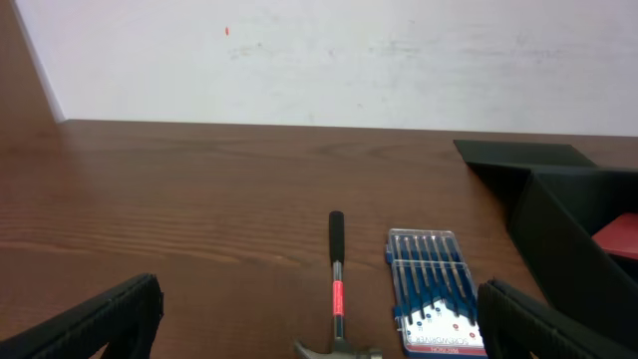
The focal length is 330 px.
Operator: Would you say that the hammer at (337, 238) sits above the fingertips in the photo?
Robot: Yes.
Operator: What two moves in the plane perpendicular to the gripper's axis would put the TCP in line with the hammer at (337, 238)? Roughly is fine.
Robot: Right by 2 cm; down by 14 cm.
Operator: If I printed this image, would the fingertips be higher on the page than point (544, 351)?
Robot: Yes.
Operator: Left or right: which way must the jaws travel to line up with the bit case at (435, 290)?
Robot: Right.
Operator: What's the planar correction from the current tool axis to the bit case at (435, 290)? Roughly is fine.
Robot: Right by 10 cm; down by 14 cm.
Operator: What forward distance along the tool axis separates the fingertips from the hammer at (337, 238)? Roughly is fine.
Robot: 22 cm.
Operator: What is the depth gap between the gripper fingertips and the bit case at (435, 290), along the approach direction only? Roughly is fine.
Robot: 14 cm.
